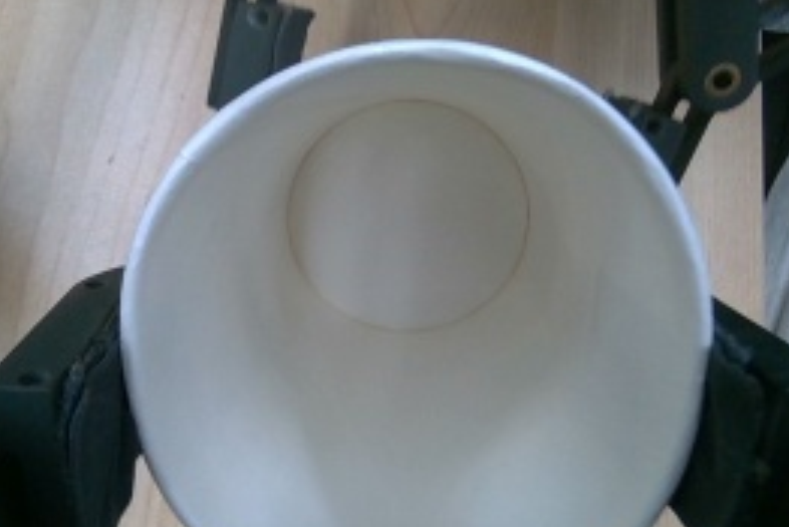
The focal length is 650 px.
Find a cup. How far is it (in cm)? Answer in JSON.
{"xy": [417, 332], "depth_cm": 15.0}
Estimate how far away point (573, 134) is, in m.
0.080
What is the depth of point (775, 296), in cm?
22.3
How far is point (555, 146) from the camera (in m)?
0.091
